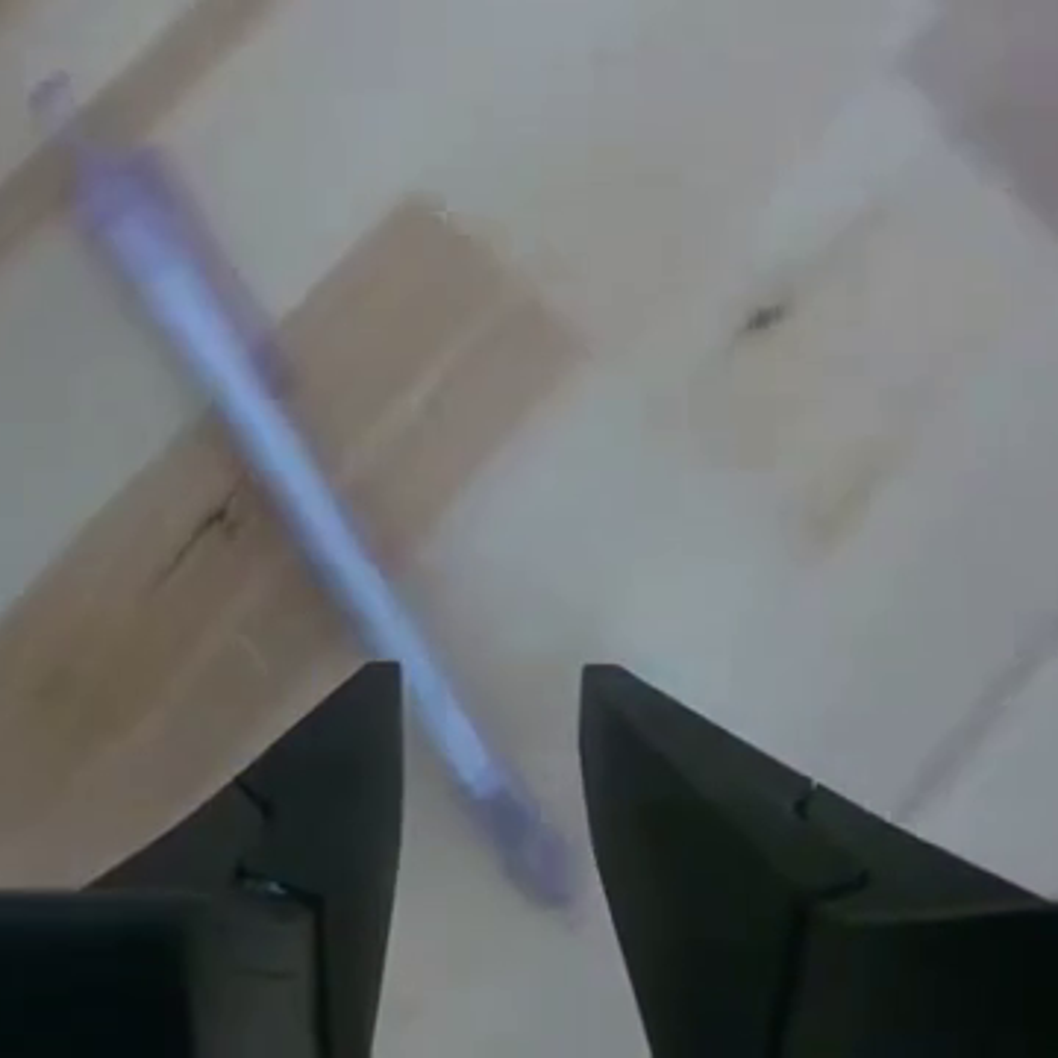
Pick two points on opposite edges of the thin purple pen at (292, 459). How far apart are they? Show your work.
Actual span ≈ 15.0 cm
Edges: (50, 81), (572, 895)
Apparent span = sqrt((572 - 50)^2 + (895 - 81)^2) = 967 px
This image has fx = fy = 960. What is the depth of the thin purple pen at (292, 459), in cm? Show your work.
Depth = focal length * actual span / apparent span = 960 * 15.0 / 967 = 14.9 cm
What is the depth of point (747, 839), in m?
0.066
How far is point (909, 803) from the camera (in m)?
0.161
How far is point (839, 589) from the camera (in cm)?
16.0
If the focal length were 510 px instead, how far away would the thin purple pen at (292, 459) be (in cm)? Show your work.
Depth = focal length * actual span / apparent span = 510 * 15.0 / 967 = 7.9 cm
